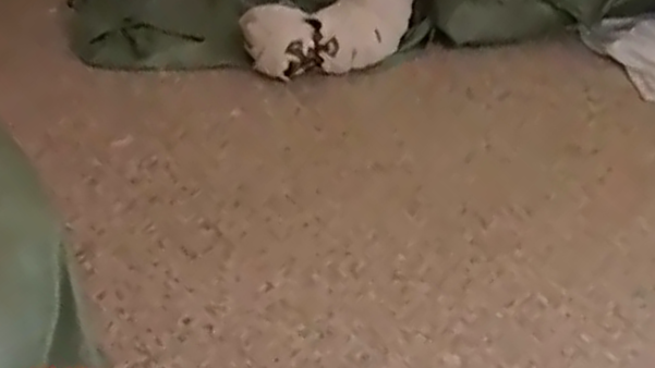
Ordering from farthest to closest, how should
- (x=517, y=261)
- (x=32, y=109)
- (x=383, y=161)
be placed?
(x=32, y=109), (x=383, y=161), (x=517, y=261)

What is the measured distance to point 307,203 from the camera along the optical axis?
1.334 metres

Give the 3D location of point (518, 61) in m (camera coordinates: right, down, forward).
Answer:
(0.407, -0.261, 1.749)

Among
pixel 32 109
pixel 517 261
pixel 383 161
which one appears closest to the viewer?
pixel 517 261

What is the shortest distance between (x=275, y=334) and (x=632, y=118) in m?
0.867

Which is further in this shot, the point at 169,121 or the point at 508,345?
the point at 169,121

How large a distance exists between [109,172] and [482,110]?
70.8 centimetres

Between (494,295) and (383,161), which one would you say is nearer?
(494,295)

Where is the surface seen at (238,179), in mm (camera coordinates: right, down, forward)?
(-151, -8, 1384)

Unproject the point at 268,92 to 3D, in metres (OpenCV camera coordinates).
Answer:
(-0.116, -0.181, 1.617)

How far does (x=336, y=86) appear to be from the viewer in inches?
64.07

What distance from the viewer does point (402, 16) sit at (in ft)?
5.742

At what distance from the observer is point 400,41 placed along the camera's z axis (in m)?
1.720

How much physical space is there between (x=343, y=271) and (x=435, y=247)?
153mm

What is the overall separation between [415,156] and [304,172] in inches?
7.85

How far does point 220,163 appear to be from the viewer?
4.646 feet

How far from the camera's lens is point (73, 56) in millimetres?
1694

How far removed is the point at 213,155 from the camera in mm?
1433

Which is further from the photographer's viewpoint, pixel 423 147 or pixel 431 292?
pixel 423 147

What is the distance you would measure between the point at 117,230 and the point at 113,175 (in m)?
0.117

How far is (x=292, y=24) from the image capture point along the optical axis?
1595mm

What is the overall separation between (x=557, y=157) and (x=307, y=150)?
446 mm

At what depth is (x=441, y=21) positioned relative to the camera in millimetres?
1720
